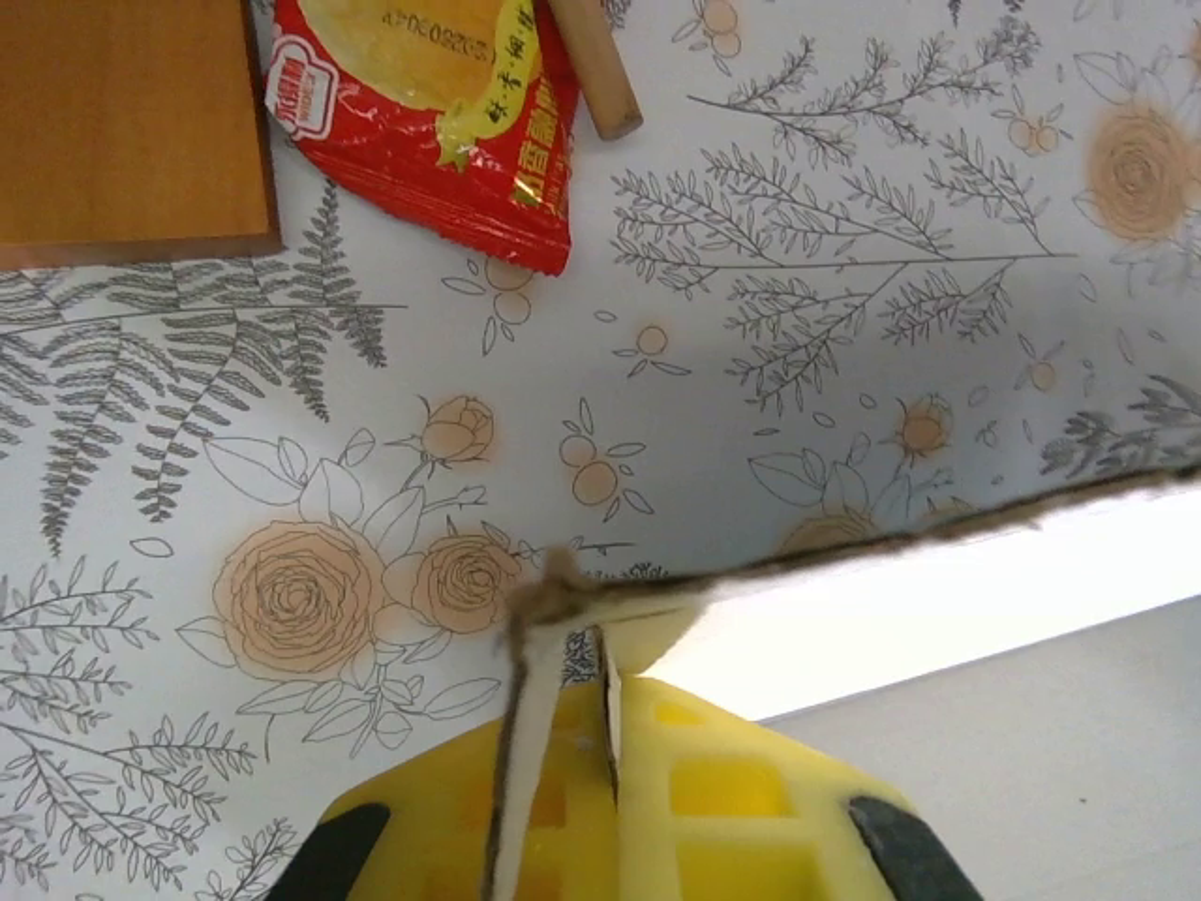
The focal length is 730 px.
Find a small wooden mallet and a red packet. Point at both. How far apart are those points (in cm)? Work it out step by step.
Small wooden mallet: pixel (607, 79), depth: about 17.4 cm
Red packet: pixel (432, 104), depth: about 16.5 cm
Difference in the image plane: about 4.1 cm
Depth difference = 17.4 - 16.5 = 0.9 cm
Distance = sqrt(difference in the image plane^2 + depth difference^2) = sqrt(4.1^2 + 0.9^2) = 4.2 cm
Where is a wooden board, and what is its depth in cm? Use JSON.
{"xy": [136, 158], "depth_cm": 15.5}
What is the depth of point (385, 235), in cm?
18.6
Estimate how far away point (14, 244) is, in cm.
15.1
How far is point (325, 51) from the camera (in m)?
0.159
